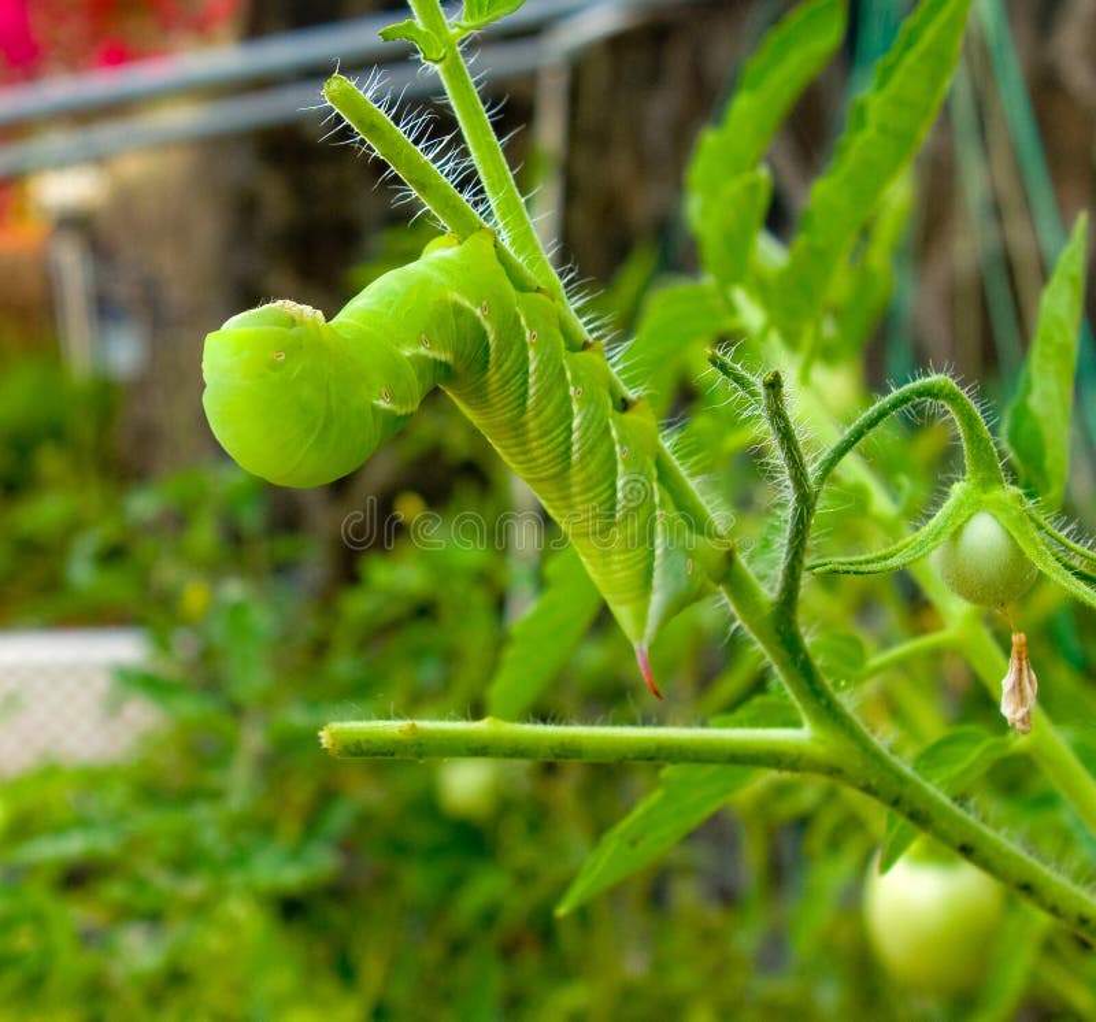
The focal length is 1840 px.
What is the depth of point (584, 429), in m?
0.17
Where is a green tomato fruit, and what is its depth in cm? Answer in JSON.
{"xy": [932, 922], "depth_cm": 29.5}
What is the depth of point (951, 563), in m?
0.16
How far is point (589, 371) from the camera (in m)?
0.17
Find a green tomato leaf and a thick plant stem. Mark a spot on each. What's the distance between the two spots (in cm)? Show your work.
Green tomato leaf: pixel (674, 806), depth ≈ 18.7 cm
Thick plant stem: pixel (580, 743), depth ≈ 15.5 cm
Difference across the image ≈ 1.5 cm
Depth difference = 18.7 - 15.5 = 3.2 cm
Distance = √(difference across the image² + depth difference²) = √(1.5² + 3.2²) = 3.5 cm
